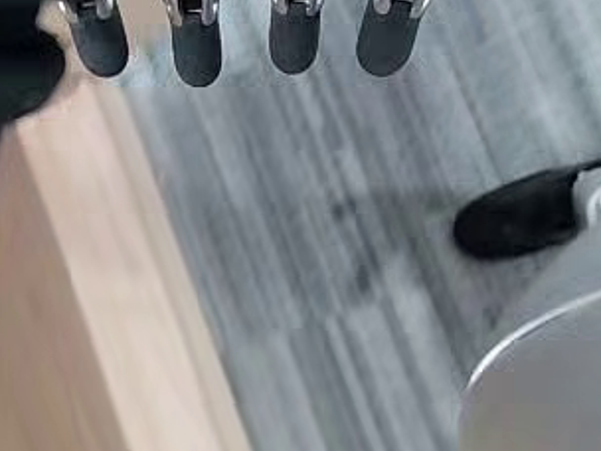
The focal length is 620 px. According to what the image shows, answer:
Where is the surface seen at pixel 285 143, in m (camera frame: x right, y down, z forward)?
(-0.017, -0.088, 0.674)

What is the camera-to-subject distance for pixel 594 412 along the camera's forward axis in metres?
0.104

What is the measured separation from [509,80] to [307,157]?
0.638 feet

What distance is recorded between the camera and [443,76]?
2.067ft

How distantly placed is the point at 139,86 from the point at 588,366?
2.191ft

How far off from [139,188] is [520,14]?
1.327 ft

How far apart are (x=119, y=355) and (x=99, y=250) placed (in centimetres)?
12.0

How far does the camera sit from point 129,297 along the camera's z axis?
0.670 meters

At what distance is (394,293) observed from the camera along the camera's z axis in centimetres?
66.1

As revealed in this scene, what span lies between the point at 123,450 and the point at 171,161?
1.092ft

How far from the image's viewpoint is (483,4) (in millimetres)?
615

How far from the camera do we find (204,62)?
0.182 metres

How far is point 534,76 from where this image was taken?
612 millimetres

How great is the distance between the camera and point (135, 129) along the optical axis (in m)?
0.714

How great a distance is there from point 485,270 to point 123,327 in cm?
37.2

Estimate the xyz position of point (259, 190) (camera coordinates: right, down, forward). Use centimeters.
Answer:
(-4.5, -3.8, 68.8)

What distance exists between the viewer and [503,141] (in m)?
0.623

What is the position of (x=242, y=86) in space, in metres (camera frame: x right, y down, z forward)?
(-0.063, -0.153, 0.680)
